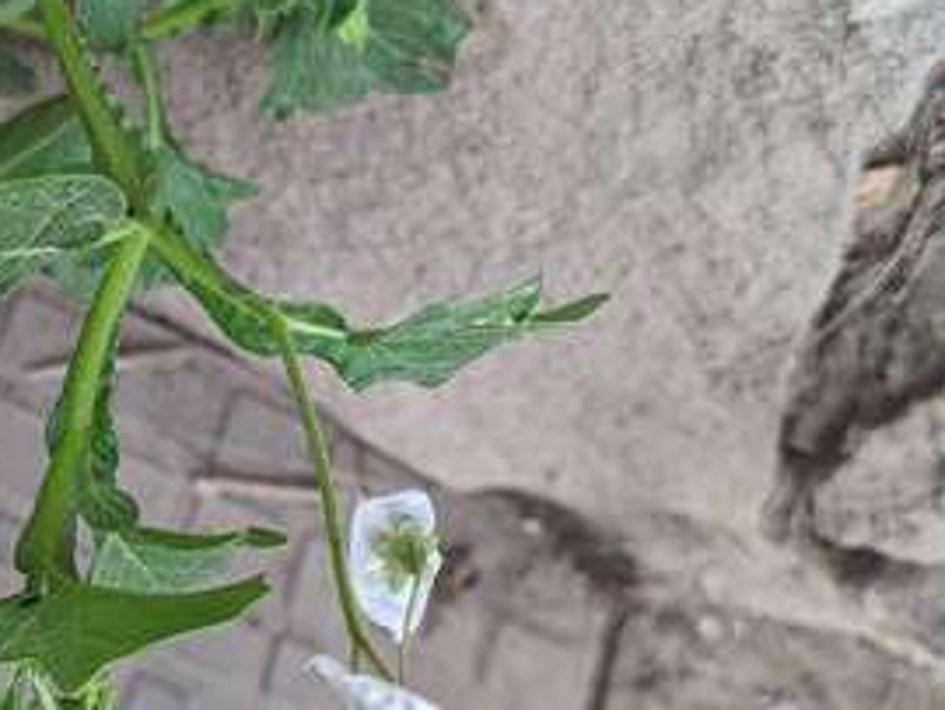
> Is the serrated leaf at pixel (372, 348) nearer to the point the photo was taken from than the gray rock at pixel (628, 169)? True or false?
True
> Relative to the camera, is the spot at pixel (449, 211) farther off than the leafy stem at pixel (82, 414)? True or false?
True
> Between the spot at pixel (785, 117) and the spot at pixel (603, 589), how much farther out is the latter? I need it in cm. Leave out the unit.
17.4
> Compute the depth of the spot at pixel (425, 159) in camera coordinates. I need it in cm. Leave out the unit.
62.6
